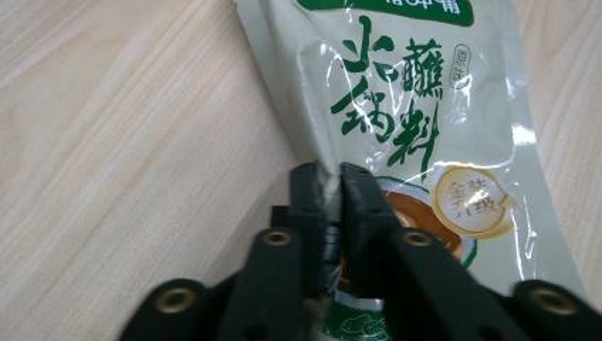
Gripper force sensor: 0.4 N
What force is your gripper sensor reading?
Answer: 0.4 N
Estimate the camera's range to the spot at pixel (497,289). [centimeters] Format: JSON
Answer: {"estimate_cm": 8.9}
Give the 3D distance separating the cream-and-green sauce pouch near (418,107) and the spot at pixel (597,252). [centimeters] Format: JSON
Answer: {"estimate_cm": 8.4}
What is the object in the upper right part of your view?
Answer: A hot pot dipping sauce packet
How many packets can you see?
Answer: One
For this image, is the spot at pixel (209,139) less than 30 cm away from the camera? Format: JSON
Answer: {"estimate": true}
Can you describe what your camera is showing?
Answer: Two black gripper fingers are at the left edge of a pale green packet with dark green Chinese lettering, lying on a light wood-grain surface.
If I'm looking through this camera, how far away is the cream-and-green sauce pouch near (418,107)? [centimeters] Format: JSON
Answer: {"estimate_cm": 10.4}
